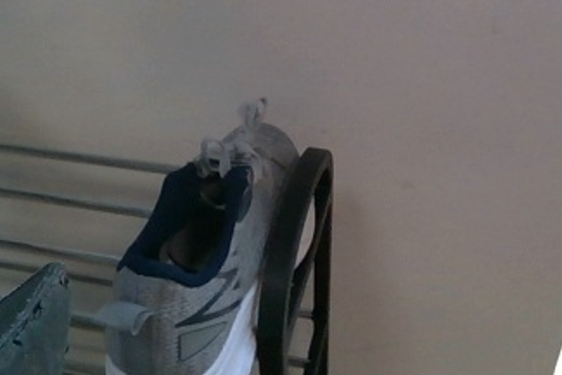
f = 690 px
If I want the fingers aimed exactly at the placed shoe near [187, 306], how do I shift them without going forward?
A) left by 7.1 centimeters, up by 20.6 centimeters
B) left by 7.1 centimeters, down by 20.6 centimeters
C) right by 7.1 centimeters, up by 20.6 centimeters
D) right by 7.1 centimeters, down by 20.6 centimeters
B)
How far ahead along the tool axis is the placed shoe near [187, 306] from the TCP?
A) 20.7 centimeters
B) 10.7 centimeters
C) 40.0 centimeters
A)
